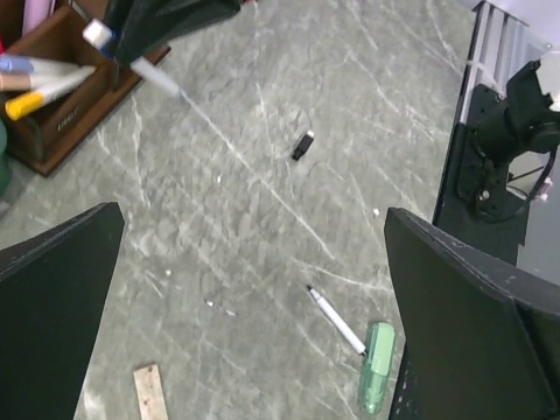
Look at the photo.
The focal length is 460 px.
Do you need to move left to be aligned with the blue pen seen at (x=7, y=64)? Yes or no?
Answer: Yes
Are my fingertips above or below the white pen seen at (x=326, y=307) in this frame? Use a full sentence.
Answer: The fingertips appear above the white pen seen at (x=326, y=307) in the frame.
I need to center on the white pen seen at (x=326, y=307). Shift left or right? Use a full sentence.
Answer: In the photo, the white pen seen at (x=326, y=307) is found to the right of the gripper.
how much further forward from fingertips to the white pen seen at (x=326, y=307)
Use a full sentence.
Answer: Looking down the gripper's axis, the fingertips are behind the white pen seen at (x=326, y=307) by 3.9 inches.
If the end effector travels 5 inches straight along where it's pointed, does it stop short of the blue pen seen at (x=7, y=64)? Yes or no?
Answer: Yes
